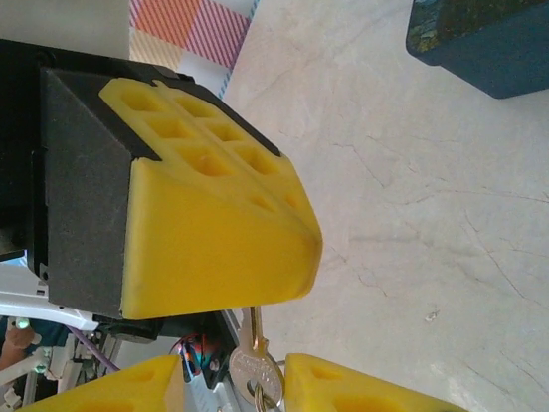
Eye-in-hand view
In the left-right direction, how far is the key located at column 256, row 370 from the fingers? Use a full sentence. The off-center distance of the key located at column 256, row 370 from the gripper centerline is 6 millimeters right.
